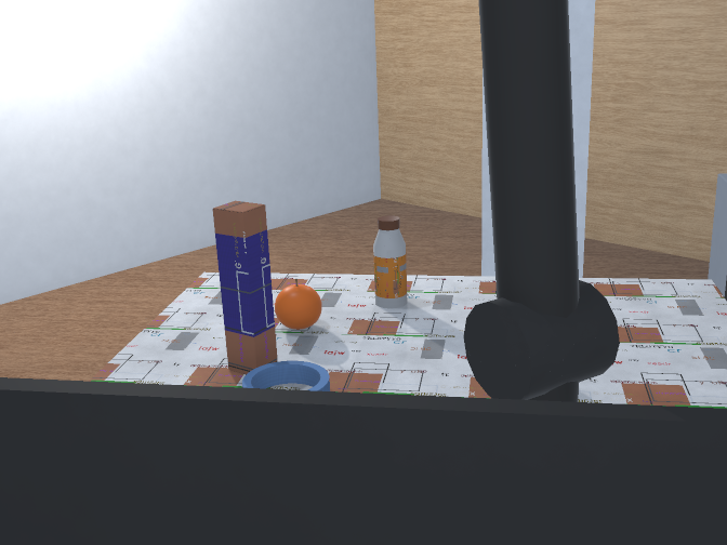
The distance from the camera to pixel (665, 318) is 109.5 centimetres.
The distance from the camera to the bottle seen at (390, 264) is 114.6 centimetres.
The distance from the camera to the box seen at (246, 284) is 93.7 centimetres.
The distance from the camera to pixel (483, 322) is 71.8 centimetres.
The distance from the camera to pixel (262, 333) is 96.6 centimetres.
